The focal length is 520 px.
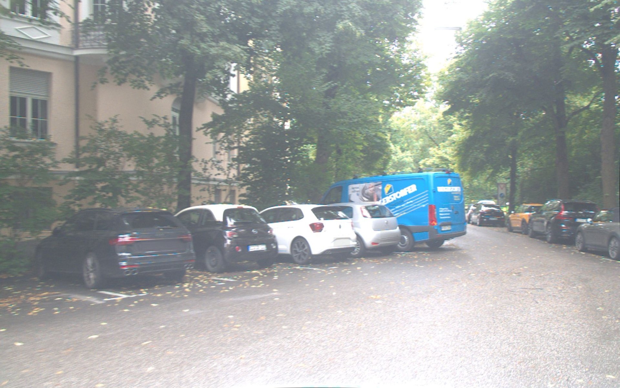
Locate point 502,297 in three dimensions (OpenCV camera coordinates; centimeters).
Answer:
(304, 164, 845)

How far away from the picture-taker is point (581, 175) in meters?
33.6

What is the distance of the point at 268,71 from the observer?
17.3 meters

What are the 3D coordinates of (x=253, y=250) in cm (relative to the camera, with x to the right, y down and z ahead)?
(-135, 124, 1148)

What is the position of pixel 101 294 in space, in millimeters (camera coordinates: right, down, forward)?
(-3578, 1655, 8738)

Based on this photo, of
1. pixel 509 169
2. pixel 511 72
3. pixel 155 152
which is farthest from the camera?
pixel 509 169

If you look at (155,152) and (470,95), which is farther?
(470,95)

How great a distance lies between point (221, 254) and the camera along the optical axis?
11.3 meters

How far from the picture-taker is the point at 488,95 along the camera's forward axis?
28.1 metres

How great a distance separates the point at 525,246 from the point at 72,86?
55.5 ft

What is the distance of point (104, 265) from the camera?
889 cm

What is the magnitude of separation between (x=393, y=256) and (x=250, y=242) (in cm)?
475

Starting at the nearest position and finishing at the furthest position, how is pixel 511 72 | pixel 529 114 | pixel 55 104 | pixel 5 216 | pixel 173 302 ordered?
pixel 173 302
pixel 5 216
pixel 55 104
pixel 511 72
pixel 529 114

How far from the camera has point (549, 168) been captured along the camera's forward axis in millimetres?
33563

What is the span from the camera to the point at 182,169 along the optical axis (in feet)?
48.7

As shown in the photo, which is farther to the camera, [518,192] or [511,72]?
[518,192]

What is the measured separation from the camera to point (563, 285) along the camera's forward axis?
377 inches

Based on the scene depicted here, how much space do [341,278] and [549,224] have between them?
44.7ft

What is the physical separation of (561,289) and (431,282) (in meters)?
2.25

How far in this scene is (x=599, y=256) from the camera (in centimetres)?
1531

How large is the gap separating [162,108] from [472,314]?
54.5 ft

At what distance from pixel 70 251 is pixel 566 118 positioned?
1180 inches

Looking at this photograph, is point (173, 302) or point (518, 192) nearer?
point (173, 302)
